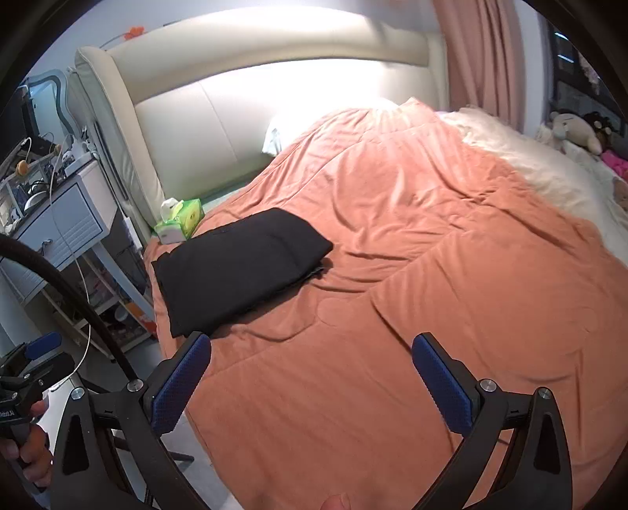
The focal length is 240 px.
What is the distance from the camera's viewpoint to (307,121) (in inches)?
28.62

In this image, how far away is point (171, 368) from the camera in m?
0.08

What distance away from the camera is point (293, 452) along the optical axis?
0.804ft

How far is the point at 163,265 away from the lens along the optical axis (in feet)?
1.70

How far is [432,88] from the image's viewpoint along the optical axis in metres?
0.98

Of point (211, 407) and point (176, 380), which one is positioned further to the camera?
point (211, 407)

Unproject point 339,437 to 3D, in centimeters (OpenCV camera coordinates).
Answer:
(3.4, 21.9, 26.2)

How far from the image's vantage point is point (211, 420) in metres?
0.28

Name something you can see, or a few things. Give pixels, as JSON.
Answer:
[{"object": "green tissue box", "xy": [185, 218]}]

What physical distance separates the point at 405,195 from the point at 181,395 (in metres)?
0.62

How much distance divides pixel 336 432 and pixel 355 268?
31.0 centimetres

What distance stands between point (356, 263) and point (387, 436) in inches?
12.91

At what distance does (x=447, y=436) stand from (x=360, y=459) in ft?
0.42

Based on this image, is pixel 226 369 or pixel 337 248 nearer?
pixel 226 369

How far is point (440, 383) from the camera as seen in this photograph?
0.08m

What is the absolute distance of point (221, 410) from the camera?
301 millimetres

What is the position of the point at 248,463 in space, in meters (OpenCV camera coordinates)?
(-0.081, 0.247, 0.232)

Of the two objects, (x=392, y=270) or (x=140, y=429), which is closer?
(x=140, y=429)
